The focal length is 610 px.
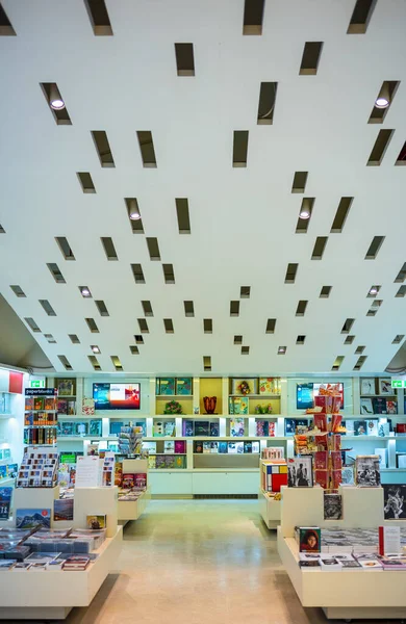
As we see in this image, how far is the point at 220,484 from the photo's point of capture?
39.9 feet

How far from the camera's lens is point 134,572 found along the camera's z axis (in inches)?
274

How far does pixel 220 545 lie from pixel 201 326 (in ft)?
10.9

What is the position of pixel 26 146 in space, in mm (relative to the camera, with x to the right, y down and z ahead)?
(-1870, -1760, 6461)

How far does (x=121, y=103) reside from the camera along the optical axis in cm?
602

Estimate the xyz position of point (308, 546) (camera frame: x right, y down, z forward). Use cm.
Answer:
(94, 209, 543)

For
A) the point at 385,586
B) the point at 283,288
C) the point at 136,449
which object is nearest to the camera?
the point at 385,586

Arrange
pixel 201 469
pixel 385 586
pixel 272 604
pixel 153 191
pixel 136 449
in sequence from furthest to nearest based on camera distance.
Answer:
1. pixel 201 469
2. pixel 136 449
3. pixel 153 191
4. pixel 272 604
5. pixel 385 586

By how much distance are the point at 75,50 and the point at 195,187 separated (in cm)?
211

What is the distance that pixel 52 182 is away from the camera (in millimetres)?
6957

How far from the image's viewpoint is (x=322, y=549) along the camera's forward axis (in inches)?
215

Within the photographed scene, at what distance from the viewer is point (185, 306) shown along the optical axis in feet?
31.6

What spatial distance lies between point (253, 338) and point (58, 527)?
5003 mm

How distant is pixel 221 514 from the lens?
10555mm

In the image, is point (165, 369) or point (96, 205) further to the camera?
point (165, 369)

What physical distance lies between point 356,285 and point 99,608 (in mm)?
5403

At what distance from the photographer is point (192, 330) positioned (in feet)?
32.6

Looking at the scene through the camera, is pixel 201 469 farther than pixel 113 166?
Yes

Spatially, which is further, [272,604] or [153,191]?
[153,191]

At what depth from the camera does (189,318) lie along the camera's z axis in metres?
9.62

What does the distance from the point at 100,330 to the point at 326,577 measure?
598 cm

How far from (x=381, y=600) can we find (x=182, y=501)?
7.34m

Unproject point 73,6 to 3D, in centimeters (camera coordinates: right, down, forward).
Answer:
(-107, -253, 504)
